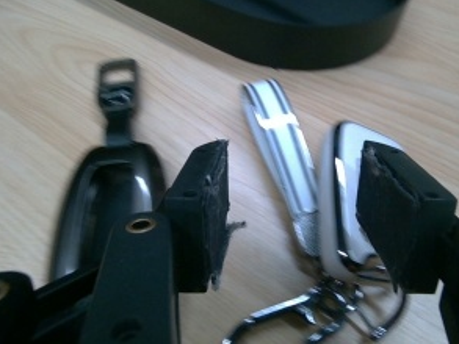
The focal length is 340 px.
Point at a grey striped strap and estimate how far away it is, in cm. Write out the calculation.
Pixel: (276, 143)
Endpoints: (272, 173), (311, 157)
Size in the image = sqrt((311 - 272)**2 + (173 - 157)**2) = 42 px
Real size ~ 1.8 cm
Depth = focal length * real size / size in the image = 340 * 1.8 / 42 = 14.6 cm
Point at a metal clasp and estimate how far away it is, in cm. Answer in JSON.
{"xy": [118, 86], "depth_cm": 17.1}
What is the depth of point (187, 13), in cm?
19.6
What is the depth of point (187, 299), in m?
0.12
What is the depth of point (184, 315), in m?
0.12
